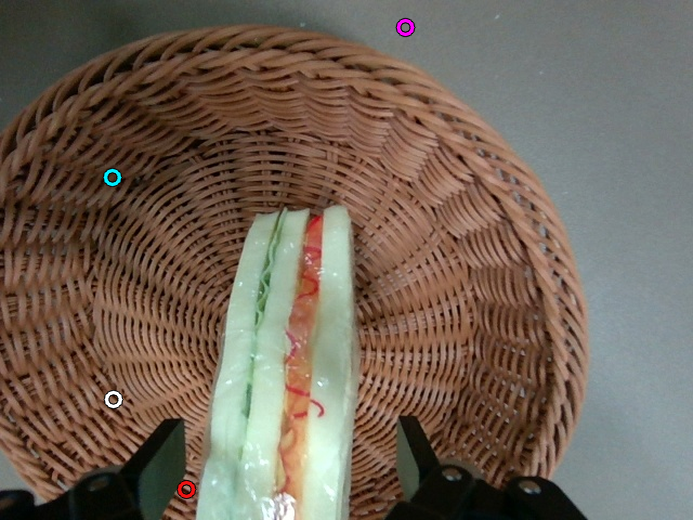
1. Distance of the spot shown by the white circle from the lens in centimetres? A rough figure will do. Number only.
24
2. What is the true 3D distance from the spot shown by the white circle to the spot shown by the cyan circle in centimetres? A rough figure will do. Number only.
13
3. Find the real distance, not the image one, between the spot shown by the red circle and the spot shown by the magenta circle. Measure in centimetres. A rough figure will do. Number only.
28
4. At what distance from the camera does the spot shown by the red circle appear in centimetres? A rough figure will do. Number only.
25
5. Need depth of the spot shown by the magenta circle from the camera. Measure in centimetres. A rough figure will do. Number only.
20
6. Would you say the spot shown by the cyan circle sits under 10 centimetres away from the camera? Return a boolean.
False
